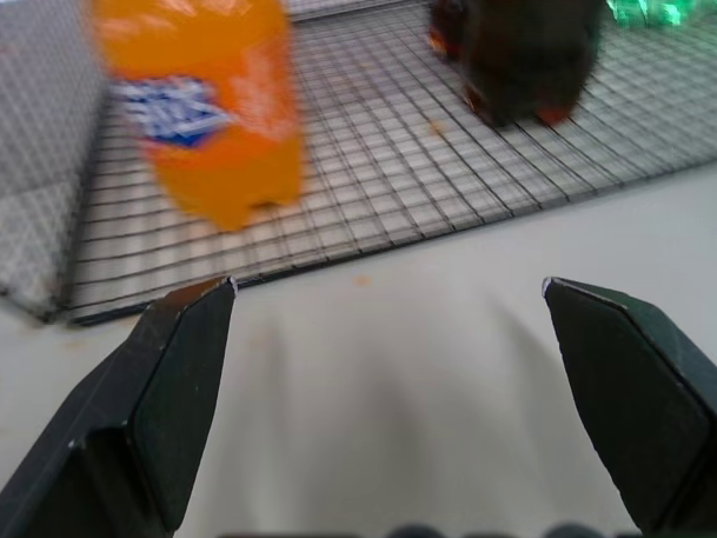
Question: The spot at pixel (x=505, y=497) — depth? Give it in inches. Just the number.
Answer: 4.7

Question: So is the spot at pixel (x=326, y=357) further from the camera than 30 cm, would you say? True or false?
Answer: False

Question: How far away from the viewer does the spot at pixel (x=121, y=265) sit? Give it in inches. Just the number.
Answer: 7.6

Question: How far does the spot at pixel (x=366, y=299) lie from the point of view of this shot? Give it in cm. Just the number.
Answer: 17.2

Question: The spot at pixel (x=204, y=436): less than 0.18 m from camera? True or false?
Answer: True

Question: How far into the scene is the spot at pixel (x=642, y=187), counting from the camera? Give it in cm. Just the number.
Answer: 20.5

